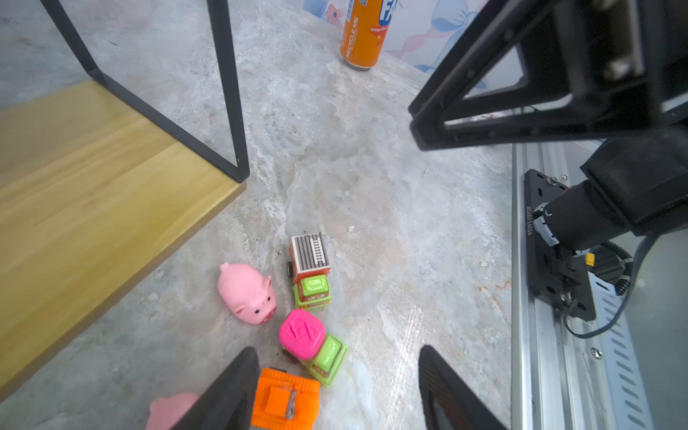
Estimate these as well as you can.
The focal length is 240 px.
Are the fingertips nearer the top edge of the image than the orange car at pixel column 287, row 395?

yes

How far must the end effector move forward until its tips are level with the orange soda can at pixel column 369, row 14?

35.9 centimetres

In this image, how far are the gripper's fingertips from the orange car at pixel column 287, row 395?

7.3 centimetres

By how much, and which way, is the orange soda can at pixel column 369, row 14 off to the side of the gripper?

right: 4.8 centimetres

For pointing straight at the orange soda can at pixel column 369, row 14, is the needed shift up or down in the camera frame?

up

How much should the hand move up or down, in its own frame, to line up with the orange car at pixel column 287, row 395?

down: 6.2 centimetres

